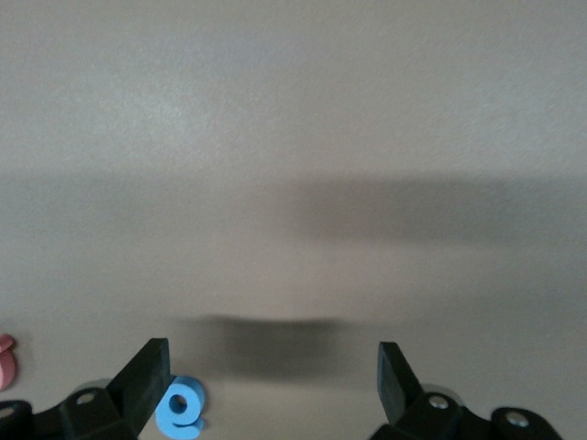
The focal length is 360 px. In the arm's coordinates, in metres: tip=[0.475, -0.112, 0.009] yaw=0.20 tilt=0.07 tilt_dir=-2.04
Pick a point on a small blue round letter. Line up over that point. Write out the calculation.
Small blue round letter: pixel (180, 409)
Where the gripper would land: (277, 341)
Gap right in the image ≈ -0.053 m
Gap up in the image ≈ -0.038 m
Image right, in the arm's axes = (cos(yaw), sin(yaw)) = (cos(0.20), sin(0.20)) = (0.980, 0.199)
Image up, in the arm's axes = (-sin(yaw), cos(yaw)) = (-0.199, 0.980)
Move = gap right × image right + gap up × image up = -0.053 × (0.980, 0.199) + (-0.038) × (-0.199, 0.980) = (-0.044, -0.048) m
Target = tip + move = (0.475, -0.112) + (-0.044, -0.048) = (0.431, -0.160) m
Length of the move = √((-0.044)² + (-0.048)²) = 0.065 m
Lined up already (within 0.02 m)? 0.065 ≥ 0.02, so no
